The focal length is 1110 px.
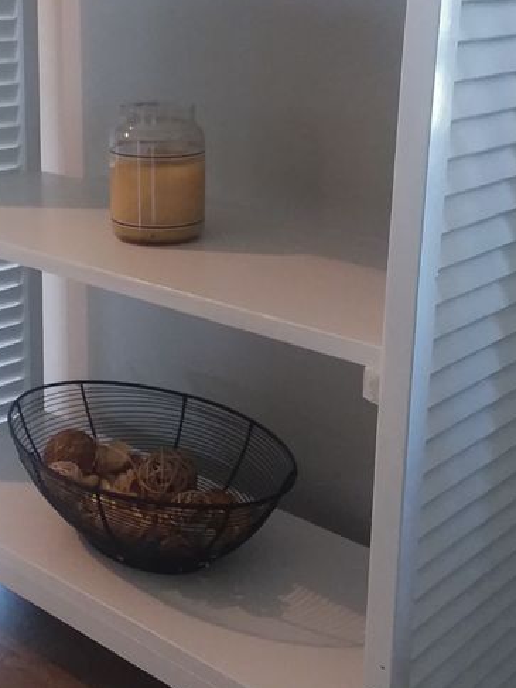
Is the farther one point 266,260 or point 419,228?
point 266,260

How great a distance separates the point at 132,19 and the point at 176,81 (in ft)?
0.35

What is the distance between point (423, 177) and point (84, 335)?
0.90 m

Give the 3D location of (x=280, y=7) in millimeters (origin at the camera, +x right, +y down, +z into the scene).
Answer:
(26, -378, 1217)

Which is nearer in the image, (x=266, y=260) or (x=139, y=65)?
(x=266, y=260)

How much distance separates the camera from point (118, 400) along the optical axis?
1490mm

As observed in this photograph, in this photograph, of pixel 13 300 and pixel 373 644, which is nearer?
pixel 373 644

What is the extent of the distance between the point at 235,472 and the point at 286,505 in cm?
10

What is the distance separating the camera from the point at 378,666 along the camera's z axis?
92 centimetres

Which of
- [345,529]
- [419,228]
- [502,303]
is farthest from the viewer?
[345,529]

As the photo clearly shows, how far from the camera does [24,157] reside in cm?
150

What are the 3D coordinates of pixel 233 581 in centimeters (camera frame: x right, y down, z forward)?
(-3, 25, 121)

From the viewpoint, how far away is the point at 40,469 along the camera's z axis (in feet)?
4.00

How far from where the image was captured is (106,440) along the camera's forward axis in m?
1.45

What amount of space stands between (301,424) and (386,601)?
0.48 meters

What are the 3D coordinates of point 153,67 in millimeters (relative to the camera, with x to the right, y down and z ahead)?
(-132, -349, 1366)

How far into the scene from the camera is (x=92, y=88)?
4.76ft

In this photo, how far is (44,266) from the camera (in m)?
1.09

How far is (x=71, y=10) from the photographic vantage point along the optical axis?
1439 mm

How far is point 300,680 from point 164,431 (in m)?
0.47

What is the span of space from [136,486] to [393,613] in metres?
0.39

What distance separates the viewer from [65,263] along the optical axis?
1.07m

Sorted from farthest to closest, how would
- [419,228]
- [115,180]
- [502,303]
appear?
1. [115,180]
2. [502,303]
3. [419,228]
